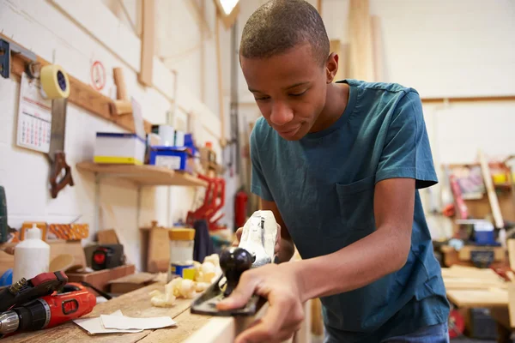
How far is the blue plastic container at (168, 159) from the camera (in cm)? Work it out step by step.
Edges: (149, 155), (187, 159)
Actual size ≈ 21.8 cm
Apparent size = √((187 - 149)² + (159 - 155)²) = 38 px
Focal length ≈ 400 px
Distance from the camera = focal length · actual size / apparent size = 400 · 21.8 / 38 = 229.5 cm
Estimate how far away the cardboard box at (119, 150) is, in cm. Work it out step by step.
Edges: (94, 147), (146, 149)
Actual size ≈ 25.4 cm
Apparent size = √((146 - 94)² + (149 - 147)²) = 52 px
Distance from the camera = focal length · actual size / apparent size = 400 · 25.4 / 52 = 195.4 cm
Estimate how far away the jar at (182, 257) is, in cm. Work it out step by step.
Edges: (181, 228), (180, 276)
Actual size ≈ 21.4 cm
Apparent size = √((181 - 180)² + (276 - 228)²) = 48 px
Distance from the camera = focal length · actual size / apparent size = 400 · 21.4 / 48 = 178.3 cm
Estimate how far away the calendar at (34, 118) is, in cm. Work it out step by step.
Edges: (36, 79), (32, 150)
Actual size ≈ 28.5 cm
Apparent size = √((36 - 32)² + (150 - 79)²) = 71 px
Distance from the camera = focal length · actual size / apparent size = 400 · 28.5 / 71 = 160.6 cm
